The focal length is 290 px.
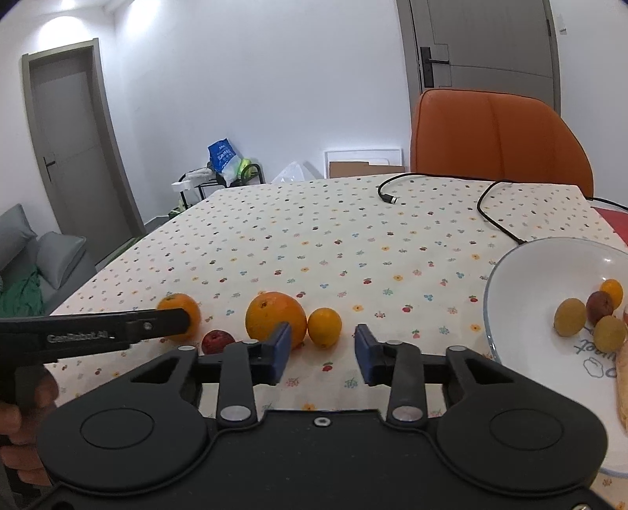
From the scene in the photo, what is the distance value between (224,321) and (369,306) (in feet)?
0.40

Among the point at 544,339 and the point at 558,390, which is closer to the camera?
the point at 558,390

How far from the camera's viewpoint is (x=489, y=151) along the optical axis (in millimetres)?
528

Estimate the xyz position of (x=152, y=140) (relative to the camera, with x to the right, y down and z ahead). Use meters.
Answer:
(-1.489, -1.048, 2.102)

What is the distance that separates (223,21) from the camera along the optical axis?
1395 mm

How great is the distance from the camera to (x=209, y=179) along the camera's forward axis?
1935 millimetres

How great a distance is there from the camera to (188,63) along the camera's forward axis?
1632mm

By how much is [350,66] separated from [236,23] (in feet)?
2.81

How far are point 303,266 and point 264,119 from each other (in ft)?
5.77

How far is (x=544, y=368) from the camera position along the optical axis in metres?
0.14

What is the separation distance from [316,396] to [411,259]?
15.8 centimetres

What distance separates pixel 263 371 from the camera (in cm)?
9.4

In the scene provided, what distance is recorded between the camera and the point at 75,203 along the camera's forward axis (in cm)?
179.8

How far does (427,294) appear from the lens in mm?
221

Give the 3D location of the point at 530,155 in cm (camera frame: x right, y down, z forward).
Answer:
(47.0, -23.7, 51.2)

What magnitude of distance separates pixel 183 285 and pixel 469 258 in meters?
0.29

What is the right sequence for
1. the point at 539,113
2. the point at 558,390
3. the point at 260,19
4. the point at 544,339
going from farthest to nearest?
1. the point at 260,19
2. the point at 539,113
3. the point at 544,339
4. the point at 558,390

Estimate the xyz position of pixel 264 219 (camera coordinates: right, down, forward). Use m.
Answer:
(-0.082, -0.057, 0.406)

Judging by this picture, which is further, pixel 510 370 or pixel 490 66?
pixel 490 66

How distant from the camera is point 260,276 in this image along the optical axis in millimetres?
283

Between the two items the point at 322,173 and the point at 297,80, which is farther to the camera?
the point at 322,173

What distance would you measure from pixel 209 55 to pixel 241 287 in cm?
207.8

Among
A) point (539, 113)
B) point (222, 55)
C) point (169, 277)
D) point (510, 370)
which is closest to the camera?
point (510, 370)
